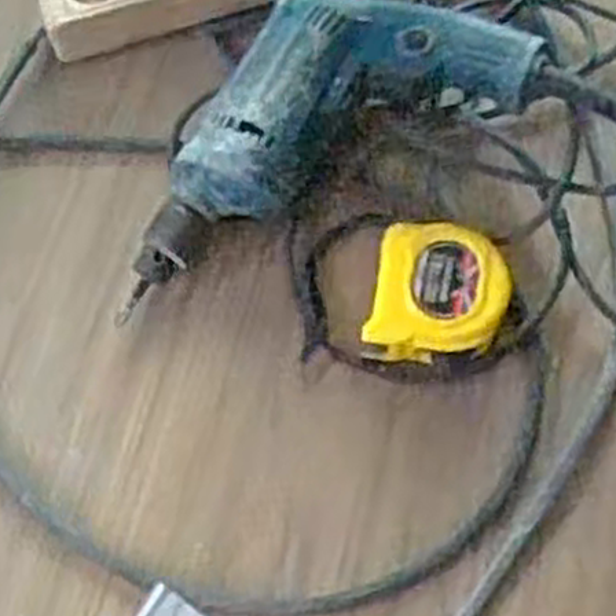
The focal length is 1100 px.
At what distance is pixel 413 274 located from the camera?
63.7cm

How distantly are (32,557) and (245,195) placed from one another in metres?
0.238

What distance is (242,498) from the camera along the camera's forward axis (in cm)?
64.2

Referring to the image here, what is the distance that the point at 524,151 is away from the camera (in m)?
0.686

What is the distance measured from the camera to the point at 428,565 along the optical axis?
62.2 cm

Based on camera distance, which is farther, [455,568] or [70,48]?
[70,48]

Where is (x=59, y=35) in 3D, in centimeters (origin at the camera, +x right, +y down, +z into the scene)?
(-16.1, -17.7, 68.8)

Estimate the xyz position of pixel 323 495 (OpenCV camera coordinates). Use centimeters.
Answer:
(0.8, 10.5, 64.0)

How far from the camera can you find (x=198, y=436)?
654mm

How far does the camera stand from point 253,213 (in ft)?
2.169

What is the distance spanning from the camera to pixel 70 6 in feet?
2.230

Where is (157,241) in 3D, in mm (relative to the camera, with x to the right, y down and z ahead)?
(-90, -40, 647)

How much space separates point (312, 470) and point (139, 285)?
147 mm

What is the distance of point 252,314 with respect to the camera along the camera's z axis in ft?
2.204

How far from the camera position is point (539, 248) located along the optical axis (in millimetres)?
654

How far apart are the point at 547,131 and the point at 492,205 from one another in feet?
0.186

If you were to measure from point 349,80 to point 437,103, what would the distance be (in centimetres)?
5.7

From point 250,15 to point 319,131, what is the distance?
120 millimetres

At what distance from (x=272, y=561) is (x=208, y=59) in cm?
32.8
